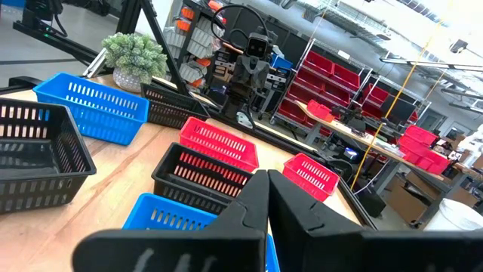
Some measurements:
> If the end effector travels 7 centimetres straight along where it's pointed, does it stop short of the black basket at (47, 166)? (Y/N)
Y
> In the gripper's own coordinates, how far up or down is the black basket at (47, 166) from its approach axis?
Down 8.1 centimetres
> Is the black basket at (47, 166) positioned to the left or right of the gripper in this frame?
Left
